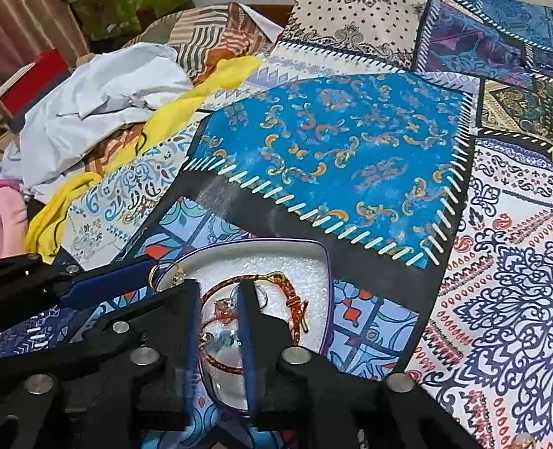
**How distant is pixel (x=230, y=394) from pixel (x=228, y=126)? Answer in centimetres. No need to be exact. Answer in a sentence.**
Taking depth into account, pixel (x=228, y=126) and pixel (x=230, y=394) are 21 cm apart.

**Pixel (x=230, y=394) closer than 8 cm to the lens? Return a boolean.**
false

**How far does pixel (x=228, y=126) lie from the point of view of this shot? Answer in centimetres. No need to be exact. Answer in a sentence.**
Seen from the camera, pixel (x=228, y=126) lies at a depth of 28 cm.

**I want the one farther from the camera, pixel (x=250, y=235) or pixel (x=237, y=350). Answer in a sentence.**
Of the two, pixel (x=250, y=235) and pixel (x=237, y=350), the farther is pixel (x=250, y=235).

